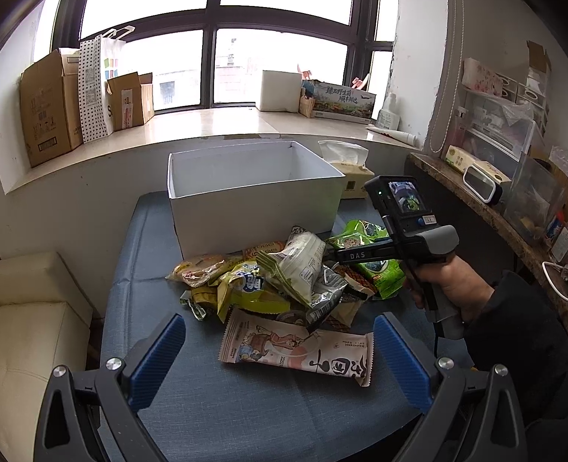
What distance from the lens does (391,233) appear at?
0.24 metres

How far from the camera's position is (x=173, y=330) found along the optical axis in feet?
0.30

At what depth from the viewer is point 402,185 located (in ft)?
0.87

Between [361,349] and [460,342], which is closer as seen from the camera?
[361,349]

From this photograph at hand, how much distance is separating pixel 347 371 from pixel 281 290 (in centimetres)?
12.0

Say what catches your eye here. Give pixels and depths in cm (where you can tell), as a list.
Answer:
- white bag [300, 262]: 24.6 cm
- cream seat [31, 289]
- spotted bag [92, 90]
- white box [247, 202]: 33.3 cm
- cluttered shelf [490, 197]
- blue table [247, 418]: 18.0 cm

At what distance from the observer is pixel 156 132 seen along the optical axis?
0.55 meters

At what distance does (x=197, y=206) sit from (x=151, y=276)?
0.14m

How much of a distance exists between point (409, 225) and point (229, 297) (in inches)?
8.71

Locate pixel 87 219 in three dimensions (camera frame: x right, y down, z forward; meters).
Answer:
(-0.569, -0.046, 0.482)

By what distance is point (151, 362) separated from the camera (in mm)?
68

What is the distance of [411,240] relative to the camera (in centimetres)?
21.7

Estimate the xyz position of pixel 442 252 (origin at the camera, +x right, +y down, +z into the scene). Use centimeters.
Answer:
(16.7, 1.9, 19.9)

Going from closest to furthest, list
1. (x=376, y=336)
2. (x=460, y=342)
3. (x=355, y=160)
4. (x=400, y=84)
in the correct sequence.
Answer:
(x=376, y=336)
(x=460, y=342)
(x=355, y=160)
(x=400, y=84)

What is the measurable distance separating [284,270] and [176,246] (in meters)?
0.24

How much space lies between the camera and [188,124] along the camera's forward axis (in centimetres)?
62.0

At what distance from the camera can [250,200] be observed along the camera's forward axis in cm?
33.2

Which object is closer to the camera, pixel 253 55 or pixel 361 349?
pixel 361 349
